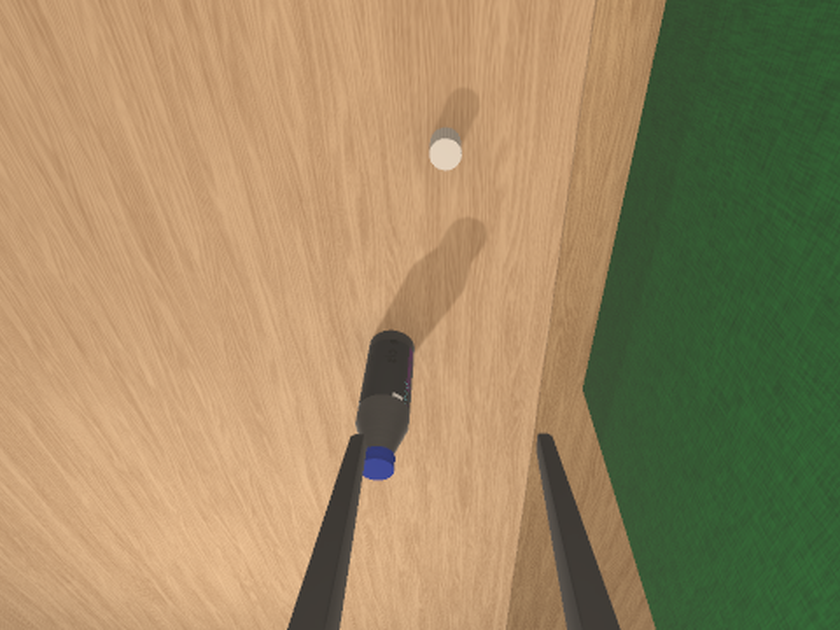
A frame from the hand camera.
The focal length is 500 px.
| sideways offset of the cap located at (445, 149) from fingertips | left: 2 mm |
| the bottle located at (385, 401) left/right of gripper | left |
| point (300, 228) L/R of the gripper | left |
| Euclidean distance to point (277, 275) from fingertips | 389 mm |
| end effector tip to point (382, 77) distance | 325 mm |
